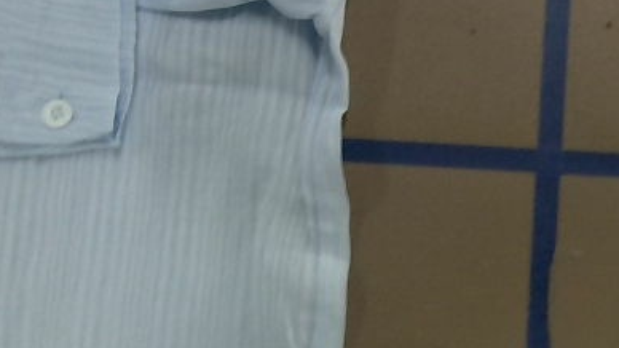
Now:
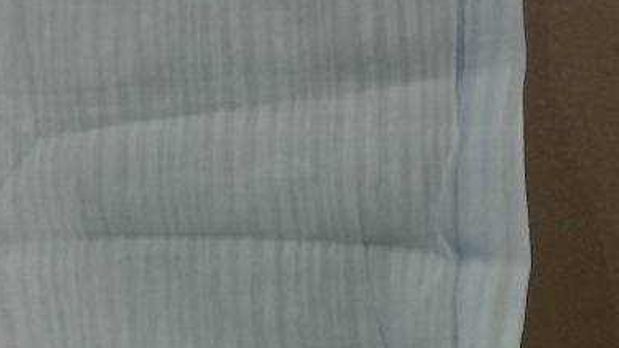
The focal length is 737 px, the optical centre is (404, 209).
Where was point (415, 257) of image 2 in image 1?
out of view
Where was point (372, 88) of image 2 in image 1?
out of view
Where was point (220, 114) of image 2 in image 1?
out of view
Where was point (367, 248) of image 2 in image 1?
out of view
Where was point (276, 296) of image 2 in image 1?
out of view
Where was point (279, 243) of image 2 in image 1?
out of view
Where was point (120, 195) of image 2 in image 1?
out of view
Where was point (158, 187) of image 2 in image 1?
out of view
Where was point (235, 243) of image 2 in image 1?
out of view
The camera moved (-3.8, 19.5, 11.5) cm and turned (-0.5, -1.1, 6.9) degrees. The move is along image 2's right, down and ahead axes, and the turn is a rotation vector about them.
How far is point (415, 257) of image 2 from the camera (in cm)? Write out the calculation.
In image 1: out of view, so can't triangulate
Depth ≈ 18.4 cm
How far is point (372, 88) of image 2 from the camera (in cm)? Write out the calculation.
In image 1: out of view, so can't triangulate
Depth ≈ 18.5 cm
